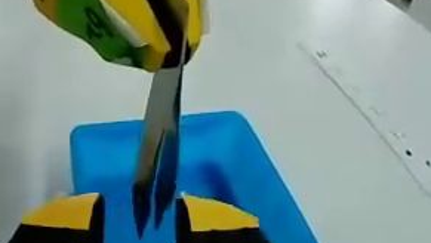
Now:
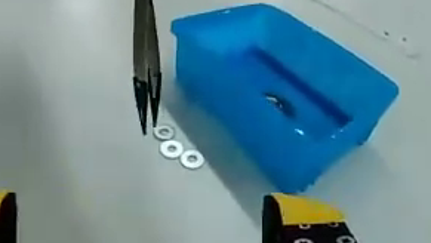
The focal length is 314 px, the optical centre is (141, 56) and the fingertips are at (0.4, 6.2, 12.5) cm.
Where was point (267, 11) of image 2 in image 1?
[238, 124]
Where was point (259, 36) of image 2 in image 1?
[224, 155]
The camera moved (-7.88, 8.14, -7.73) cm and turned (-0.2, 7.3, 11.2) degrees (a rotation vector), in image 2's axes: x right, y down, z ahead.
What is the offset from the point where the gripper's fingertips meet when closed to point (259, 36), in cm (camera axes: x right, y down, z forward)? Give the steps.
In image 1: (224, 155)
Lens distortion: small
Without the rotation = (224, 155) rotated by (0.2, -7.3, -11.2) degrees = (199, 137)
Shift in y = 137 − 36 = 101 px
Pixels from centre = 137 − 56 = 81 px
Depth = (focal length × move down − pixels from centre × move ahead) / shift = (314 × 8.14 − 81 × (-7.73)) / 101 = (2555.96 − (-626.13)) / 101 = 3182.09 / 101 = 31.5 cm
Right of the camera ≈ 12.5 cm
Down from the camera ≈ -2.2 cm
Offset = (right, down, depth) − fingertips = (12.5, -2.2, 31.5) − (0.4, 6.2, 12.5) = (12.1, -8.4, 19.0) cm
Is that point where the fingertips would close? no
